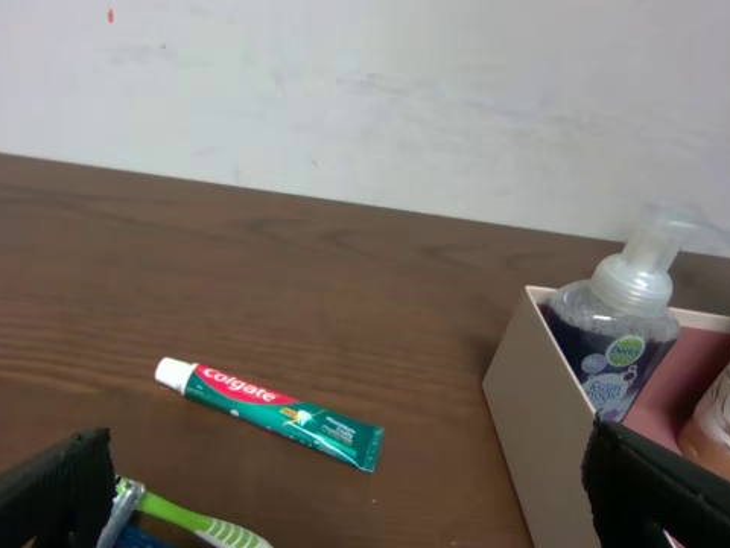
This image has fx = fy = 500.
Input: whether point column 368, row 442 is farther from the viewer than point column 82, row 309
Output: nope
Input: whether point column 418, row 159 is farther from the viewer than point column 642, row 309
Output: yep
Input: Can you tell how far point column 248, row 171 is from the camera?
Output: 584 mm
Input: What's the depth of point column 423, row 50 in this frame?
Output: 528 mm
Input: What's the distance from my viewpoint to point column 387, row 156?
Output: 590 mm
